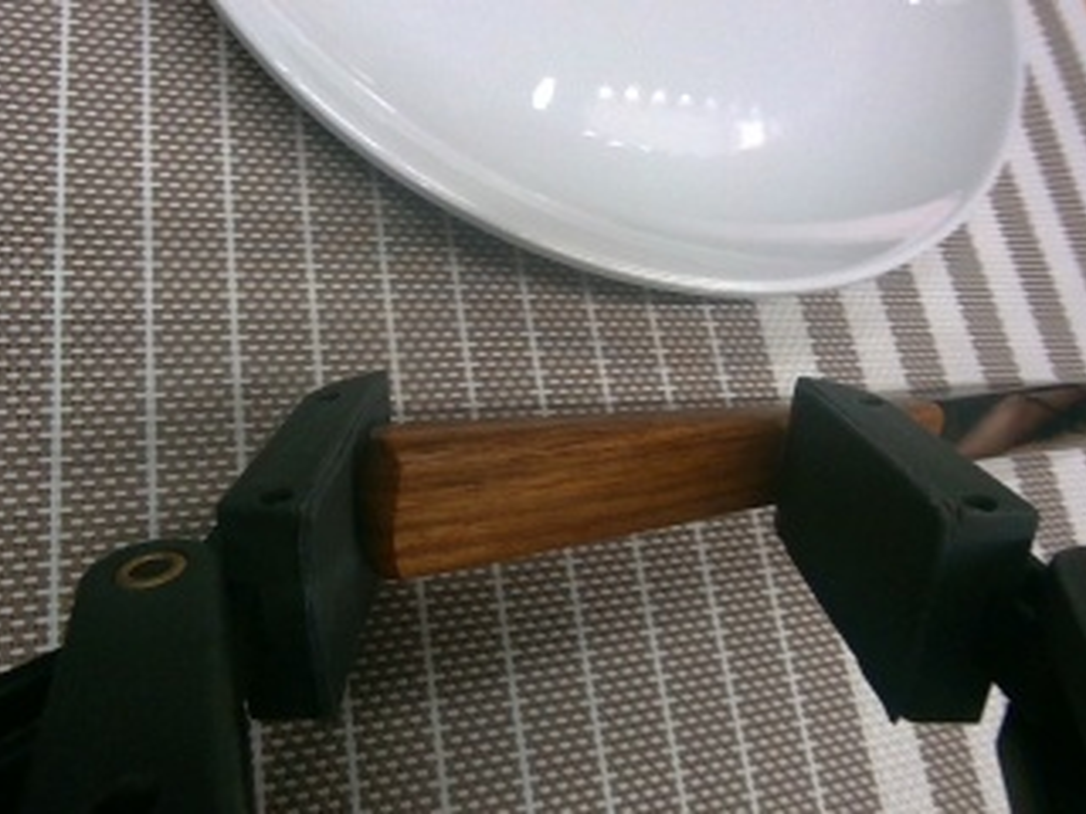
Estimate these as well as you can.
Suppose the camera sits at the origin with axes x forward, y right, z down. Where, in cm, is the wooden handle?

8.5, -0.3, 1.0

